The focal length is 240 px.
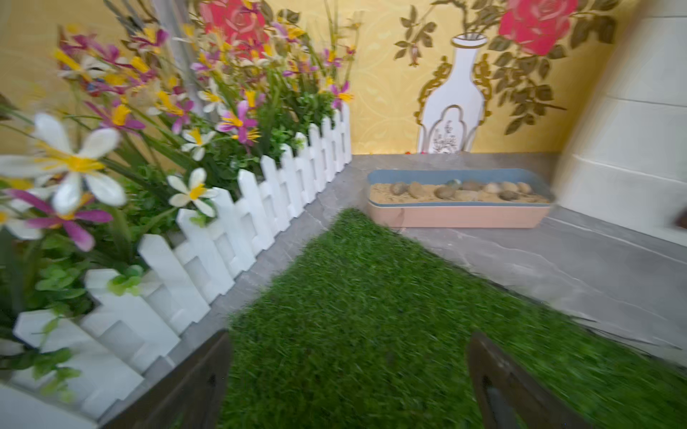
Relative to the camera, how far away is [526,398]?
0.208 feet

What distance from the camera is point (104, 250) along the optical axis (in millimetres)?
187

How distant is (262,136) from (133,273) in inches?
6.96

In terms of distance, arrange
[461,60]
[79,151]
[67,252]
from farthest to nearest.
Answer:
[461,60] > [67,252] > [79,151]

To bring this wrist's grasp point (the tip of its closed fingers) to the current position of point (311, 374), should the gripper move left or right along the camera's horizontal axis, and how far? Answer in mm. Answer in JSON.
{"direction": "left", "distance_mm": 30}

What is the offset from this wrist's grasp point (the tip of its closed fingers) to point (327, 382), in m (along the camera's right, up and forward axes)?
(-0.015, -0.089, 0.110)

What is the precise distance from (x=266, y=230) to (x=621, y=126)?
0.468 meters

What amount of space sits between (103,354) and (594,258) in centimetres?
52.6

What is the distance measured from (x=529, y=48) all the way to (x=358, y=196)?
1.357ft

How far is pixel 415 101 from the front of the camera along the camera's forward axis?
51.0 centimetres

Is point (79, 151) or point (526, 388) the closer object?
point (526, 388)

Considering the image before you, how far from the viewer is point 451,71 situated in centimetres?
47.6

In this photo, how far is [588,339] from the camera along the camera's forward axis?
0.732 ft

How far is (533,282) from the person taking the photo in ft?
0.926

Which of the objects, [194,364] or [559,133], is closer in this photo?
[194,364]

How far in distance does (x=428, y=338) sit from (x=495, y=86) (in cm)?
48.9

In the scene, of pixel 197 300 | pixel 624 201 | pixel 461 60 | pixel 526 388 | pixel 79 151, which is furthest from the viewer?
pixel 461 60

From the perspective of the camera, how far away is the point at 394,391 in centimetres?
19.9

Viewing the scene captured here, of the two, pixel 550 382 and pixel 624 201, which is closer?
pixel 550 382

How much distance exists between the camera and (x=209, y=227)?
9.88 inches

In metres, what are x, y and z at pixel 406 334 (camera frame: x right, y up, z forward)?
(0.059, -0.114, 0.230)

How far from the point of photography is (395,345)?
22.4 cm

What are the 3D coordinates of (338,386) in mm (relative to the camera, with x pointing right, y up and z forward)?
(-6, -141, 203)

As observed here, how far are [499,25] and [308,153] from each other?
1.346 feet

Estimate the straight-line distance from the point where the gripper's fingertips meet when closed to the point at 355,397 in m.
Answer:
0.139

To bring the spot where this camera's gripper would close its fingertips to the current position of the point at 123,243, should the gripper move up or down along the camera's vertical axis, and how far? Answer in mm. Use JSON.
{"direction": "up", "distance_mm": 26}

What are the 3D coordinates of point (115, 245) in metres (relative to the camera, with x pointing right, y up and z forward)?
(-0.187, -0.029, 0.195)
